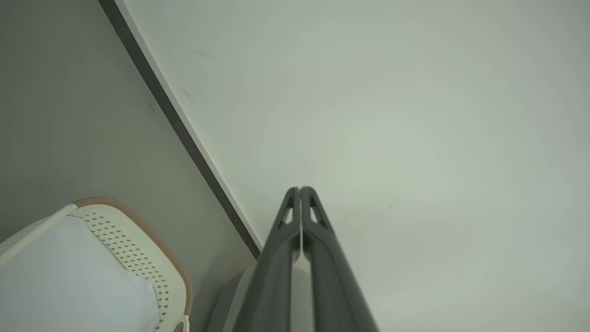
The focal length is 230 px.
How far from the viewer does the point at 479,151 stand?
2.054 ft

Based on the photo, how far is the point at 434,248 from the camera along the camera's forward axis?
0.85m

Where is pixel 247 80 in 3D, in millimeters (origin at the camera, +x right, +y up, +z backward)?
(-127, 253, -593)

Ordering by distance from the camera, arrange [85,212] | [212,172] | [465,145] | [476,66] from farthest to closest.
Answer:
1. [212,172]
2. [465,145]
3. [476,66]
4. [85,212]

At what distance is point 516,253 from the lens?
820mm

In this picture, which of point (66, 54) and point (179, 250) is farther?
point (179, 250)

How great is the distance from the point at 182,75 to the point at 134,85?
0.421 ft

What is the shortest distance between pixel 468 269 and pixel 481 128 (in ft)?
2.07

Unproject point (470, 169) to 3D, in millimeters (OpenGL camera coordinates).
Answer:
(526, 17, -661)

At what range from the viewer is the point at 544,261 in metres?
0.83

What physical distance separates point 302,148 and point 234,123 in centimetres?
21.5

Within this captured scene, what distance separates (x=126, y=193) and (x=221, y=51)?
1.354ft

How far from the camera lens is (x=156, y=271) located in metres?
0.45

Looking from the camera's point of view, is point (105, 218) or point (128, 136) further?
point (128, 136)

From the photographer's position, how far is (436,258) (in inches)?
34.69

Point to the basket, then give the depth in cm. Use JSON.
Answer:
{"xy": [133, 249], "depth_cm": 41.5}

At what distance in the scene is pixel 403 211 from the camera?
2.536 ft

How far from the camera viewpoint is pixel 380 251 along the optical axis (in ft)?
2.93
